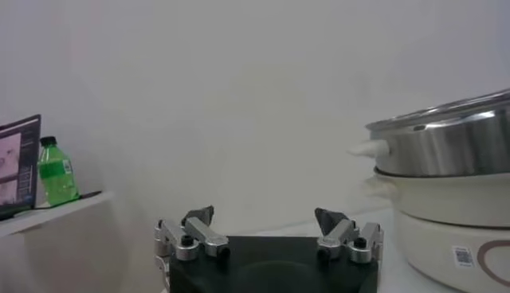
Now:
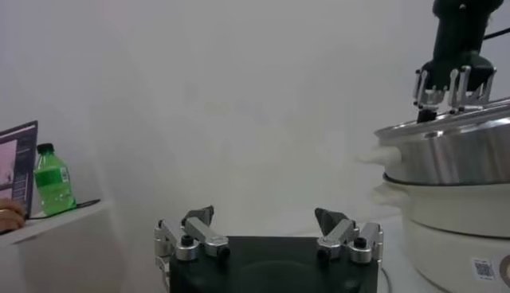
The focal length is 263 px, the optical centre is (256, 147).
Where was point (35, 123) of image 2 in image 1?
[38, 116]
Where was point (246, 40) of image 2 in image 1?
[245, 34]
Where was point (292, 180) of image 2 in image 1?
[289, 173]
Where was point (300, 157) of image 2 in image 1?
[297, 150]
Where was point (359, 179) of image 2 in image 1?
[355, 173]
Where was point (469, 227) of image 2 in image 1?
[453, 217]
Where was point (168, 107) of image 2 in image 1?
[168, 101]
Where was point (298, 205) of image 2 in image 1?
[295, 197]
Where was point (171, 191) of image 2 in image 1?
[171, 183]
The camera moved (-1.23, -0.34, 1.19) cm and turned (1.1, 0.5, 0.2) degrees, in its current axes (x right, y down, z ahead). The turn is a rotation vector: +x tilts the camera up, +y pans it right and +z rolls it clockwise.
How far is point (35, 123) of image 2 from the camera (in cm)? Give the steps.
Match in image 1: (38, 116)
Lens distortion: small
Without the rotation = (38, 116) rotated by (-1.1, -0.5, -0.2) degrees = (34, 122)
Shift in x = 34 - 35 = -1 px, too small to triangulate
Depth ≈ 70.3 cm
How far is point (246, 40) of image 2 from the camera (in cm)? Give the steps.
Match in image 1: (245, 34)
Lens distortion: small
Without the rotation = (245, 34) rotated by (-1.1, -0.5, -0.2) degrees = (242, 40)
Shift in x = 242 - 246 = -4 px, too small to triangulate
Depth ≈ 67.8 cm
